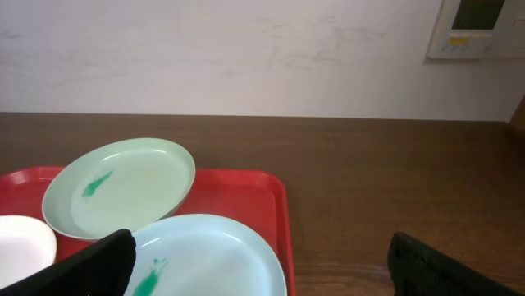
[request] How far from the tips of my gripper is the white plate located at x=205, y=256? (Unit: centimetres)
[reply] ~21.5 centimeters
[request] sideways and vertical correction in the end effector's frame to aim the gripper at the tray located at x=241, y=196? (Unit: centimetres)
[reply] left 2.8 centimeters, then down 14.9 centimeters
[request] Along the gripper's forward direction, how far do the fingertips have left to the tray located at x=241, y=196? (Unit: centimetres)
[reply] ~24.3 centimeters
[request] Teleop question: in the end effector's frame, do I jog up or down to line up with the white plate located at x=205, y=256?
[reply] down
